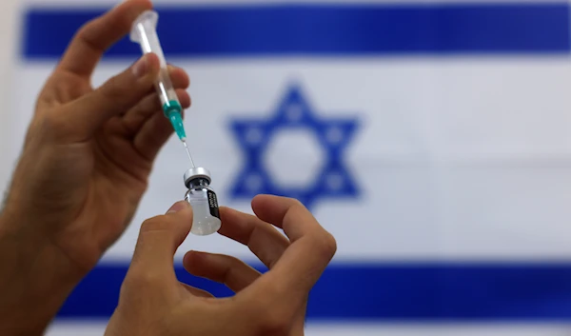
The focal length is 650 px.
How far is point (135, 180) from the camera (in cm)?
44.0
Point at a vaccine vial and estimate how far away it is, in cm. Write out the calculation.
Pixel: (202, 202)
Endpoints: (195, 168), (208, 234)
Size in pixels = √((208 - 195)² + (234 - 168)²) = 67 px
Physical size ≈ 3.3 cm
Depth = focal length · physical size / size in pixels = 650 · 3.3 / 67 = 32.0 cm
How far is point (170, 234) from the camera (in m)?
0.280
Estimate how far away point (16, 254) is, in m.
0.394
